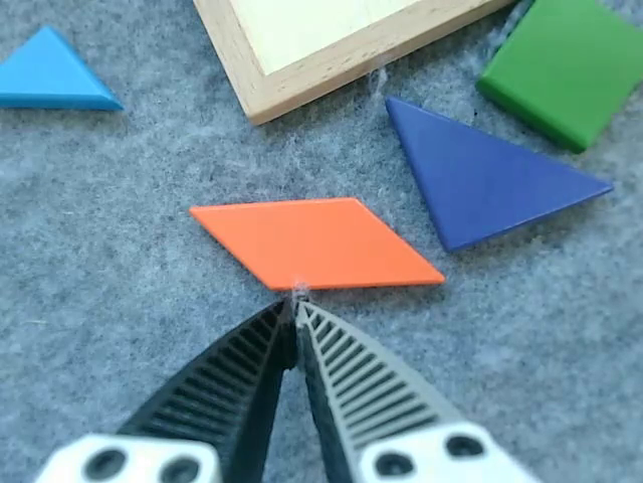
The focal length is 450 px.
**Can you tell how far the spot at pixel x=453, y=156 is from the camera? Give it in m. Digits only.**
0.12

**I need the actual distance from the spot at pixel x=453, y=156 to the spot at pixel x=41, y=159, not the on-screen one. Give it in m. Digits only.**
0.13

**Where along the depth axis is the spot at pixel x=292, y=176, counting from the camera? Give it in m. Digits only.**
0.14

